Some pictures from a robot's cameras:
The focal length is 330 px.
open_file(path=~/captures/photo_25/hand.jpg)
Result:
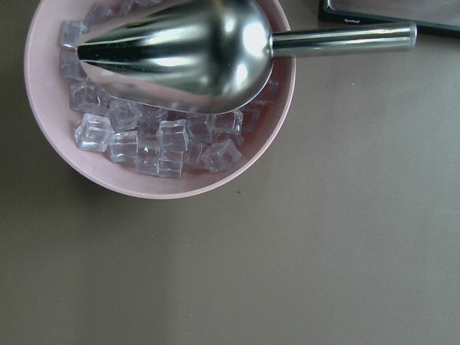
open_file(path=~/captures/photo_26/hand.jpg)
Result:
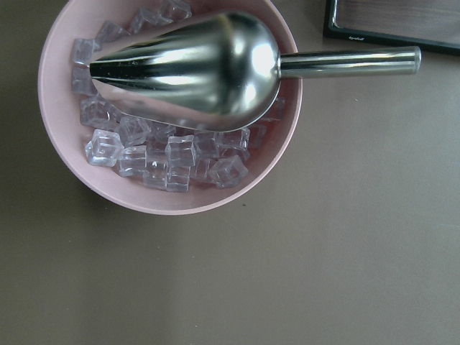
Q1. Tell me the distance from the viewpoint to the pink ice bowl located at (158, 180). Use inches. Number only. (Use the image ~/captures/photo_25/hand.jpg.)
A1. 11.3

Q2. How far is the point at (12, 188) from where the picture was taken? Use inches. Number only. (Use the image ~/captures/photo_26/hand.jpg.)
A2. 13.3

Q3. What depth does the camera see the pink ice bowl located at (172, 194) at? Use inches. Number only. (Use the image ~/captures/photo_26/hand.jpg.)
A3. 11.6

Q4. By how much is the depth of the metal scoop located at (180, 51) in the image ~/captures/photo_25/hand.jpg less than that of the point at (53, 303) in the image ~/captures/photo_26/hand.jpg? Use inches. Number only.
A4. 3.9

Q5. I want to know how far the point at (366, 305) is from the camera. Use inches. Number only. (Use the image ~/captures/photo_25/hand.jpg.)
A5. 13.6

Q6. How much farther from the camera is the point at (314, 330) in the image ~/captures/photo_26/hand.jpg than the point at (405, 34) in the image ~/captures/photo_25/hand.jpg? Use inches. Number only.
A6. 5.2

